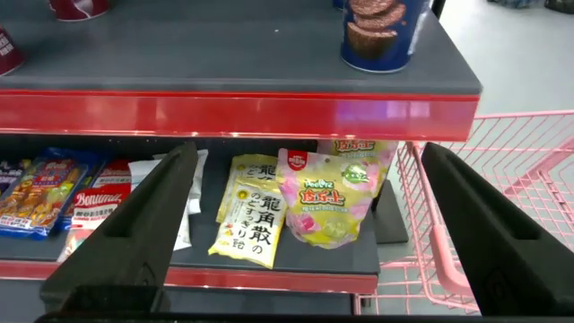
point <97, 28>/point <354, 109> farther from lens = Point <97, 28>
lens-to-point <88, 200> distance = 62.2 centimetres
proximity winner point <36, 114> vs point <491, 277> = Point <491, 277>
point <400, 270> distance from lens = 109.6 centimetres
